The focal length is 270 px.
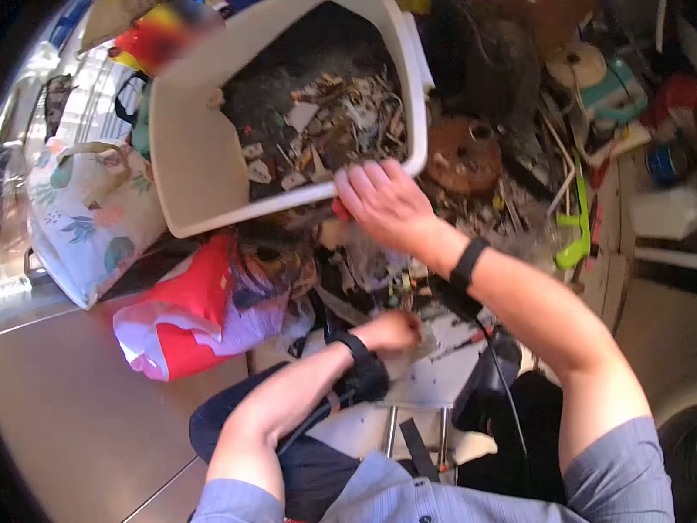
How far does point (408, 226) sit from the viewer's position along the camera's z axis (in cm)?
31.2

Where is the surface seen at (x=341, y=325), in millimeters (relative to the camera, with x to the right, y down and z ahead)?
(-19, 153, 628)

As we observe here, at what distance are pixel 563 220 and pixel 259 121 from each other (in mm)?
796

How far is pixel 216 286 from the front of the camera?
1.429 feet

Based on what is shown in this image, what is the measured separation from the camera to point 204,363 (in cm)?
40.1

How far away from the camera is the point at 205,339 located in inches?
15.47

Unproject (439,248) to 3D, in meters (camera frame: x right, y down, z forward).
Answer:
(0.106, -0.016, 0.302)

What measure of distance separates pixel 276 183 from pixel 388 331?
1.554ft

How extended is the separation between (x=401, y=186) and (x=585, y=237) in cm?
47.4

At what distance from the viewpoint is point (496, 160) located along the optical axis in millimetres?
480

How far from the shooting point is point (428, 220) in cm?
30.6

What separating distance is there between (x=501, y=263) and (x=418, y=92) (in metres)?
0.236

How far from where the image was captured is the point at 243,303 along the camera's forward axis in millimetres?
520

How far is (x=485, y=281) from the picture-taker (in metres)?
0.256

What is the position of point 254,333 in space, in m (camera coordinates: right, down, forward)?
(-0.189, 0.140, 0.499)

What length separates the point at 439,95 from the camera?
0.534m

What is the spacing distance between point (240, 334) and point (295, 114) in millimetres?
529
